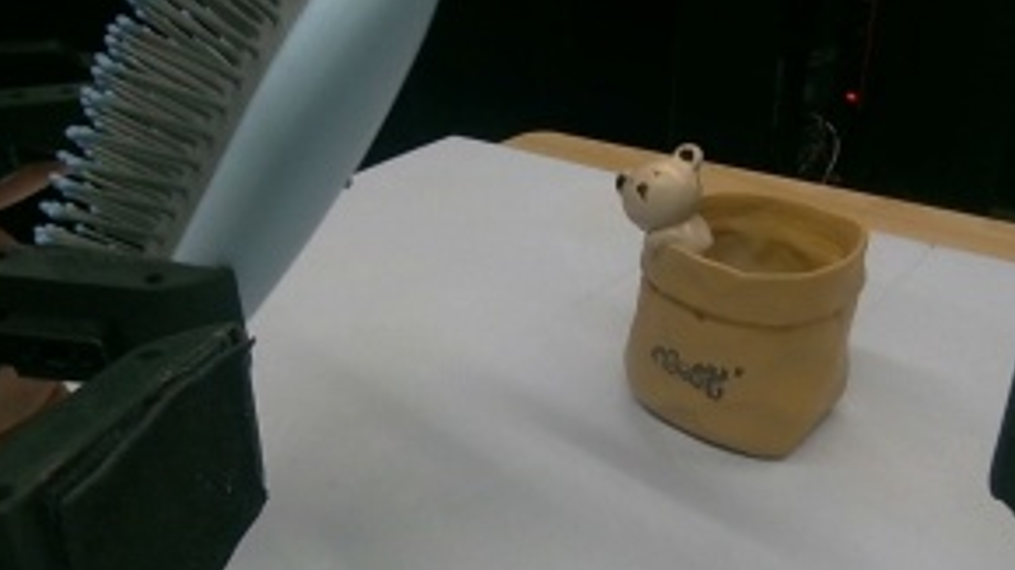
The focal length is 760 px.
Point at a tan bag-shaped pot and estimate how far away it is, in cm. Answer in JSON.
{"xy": [740, 330], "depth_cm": 25.2}
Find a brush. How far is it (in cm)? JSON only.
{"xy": [278, 68], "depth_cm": 12.1}
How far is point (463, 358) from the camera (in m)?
0.352
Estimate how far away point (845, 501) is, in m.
0.258
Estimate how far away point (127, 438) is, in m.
0.065
